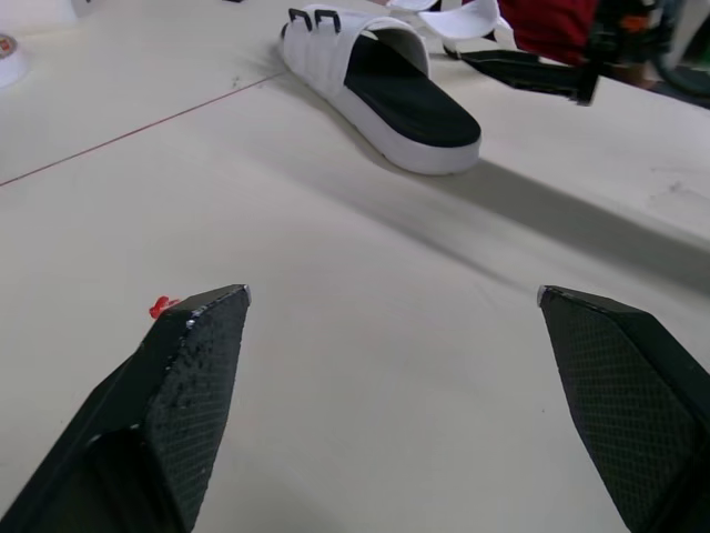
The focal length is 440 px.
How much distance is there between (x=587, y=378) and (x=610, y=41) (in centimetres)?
22.7

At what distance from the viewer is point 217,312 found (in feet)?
0.264

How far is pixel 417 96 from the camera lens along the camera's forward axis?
0.333 m

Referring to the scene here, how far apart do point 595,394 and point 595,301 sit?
0.018 m

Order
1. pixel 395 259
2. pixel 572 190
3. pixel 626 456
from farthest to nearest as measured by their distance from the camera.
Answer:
1. pixel 572 190
2. pixel 395 259
3. pixel 626 456

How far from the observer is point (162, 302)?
0.202 meters

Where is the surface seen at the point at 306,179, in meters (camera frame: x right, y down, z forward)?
(-0.033, -0.059, 0.299)

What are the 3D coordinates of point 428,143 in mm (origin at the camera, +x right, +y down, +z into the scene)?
(49, -82, 294)

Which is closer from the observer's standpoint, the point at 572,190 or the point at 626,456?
the point at 626,456

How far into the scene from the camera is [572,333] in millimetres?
88

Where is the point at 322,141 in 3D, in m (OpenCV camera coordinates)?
(-0.026, -0.096, 0.338)

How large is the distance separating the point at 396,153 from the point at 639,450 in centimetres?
26.4

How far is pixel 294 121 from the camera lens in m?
0.356

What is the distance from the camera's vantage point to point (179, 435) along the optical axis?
0.064 m

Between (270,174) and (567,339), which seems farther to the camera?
(270,174)

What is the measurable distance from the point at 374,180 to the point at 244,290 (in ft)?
0.730

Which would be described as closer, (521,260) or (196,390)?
(196,390)

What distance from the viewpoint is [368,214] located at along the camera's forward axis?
0.917 feet

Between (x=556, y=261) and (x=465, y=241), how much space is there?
2.28 inches

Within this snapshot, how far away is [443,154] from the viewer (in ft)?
0.981

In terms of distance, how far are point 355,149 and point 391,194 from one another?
0.198ft

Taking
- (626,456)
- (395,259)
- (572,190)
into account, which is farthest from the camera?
(572,190)

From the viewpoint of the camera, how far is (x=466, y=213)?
296 mm
